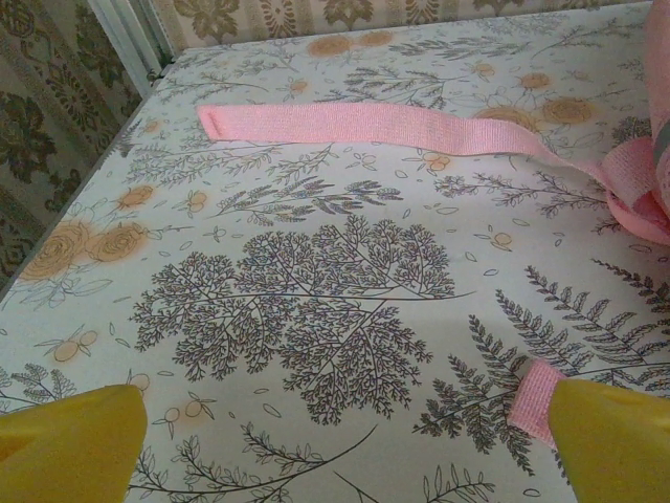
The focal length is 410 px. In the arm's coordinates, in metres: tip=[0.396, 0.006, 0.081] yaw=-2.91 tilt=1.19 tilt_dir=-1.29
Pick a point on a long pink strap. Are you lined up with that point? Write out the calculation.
Long pink strap: pixel (264, 119)
Where the gripper would land if it went straight down: (370, 473)
Gap right in the picture ~ -0.055 m
Gap up in the picture ~ 0.204 m
Picture right, in the arm's axes = (cos(yaw), sin(yaw)) = (cos(-2.91), sin(-2.91)) = (-0.973, -0.230)
Picture up, in the arm's axes = (-sin(yaw), cos(yaw)) = (0.230, -0.973)
Move = gap right * picture right + gap up * picture up = -0.055 * (-0.973, -0.230) + 0.204 * (0.230, -0.973) = (0.100, -0.186) m
Goal = tip + move = (0.396, 0.006) + (0.100, -0.186) = (0.496, -0.180) m
Length of the move = sqrt(0.100**2 + (-0.186)**2) = 0.211 m
Lined up (within 0.02 m)? 0.211 >= 0.02, so no
